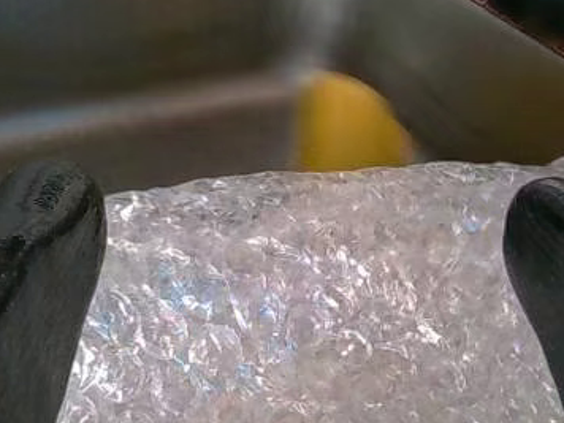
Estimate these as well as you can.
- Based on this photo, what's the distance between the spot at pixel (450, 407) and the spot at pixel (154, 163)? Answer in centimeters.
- around 38.7 cm
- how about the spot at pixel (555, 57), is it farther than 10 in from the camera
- yes
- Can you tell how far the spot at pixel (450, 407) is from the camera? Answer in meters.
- around 0.136 m
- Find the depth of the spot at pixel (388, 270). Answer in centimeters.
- around 15.1 cm
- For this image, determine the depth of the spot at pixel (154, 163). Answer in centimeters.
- around 49.1 cm
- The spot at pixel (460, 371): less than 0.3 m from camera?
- yes
